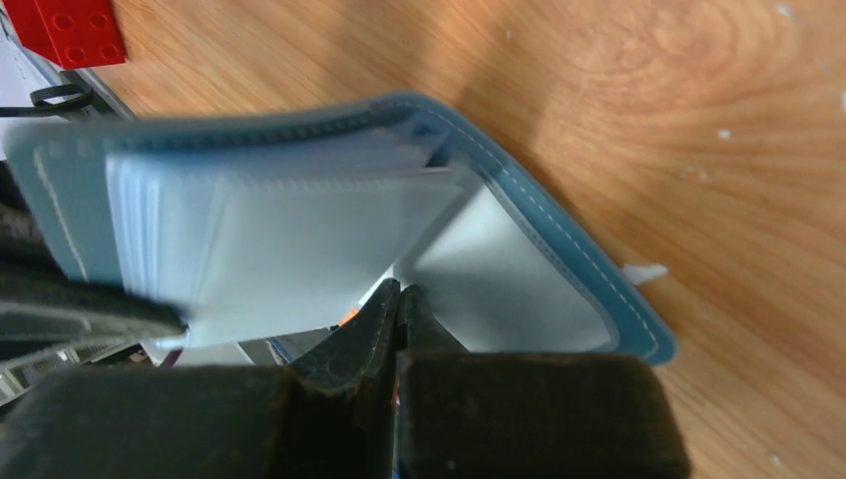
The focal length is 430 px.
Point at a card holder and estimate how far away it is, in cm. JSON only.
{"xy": [427, 209], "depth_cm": 11.5}
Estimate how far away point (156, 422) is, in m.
0.03
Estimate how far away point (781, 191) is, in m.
0.07
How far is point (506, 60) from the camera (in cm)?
9.8
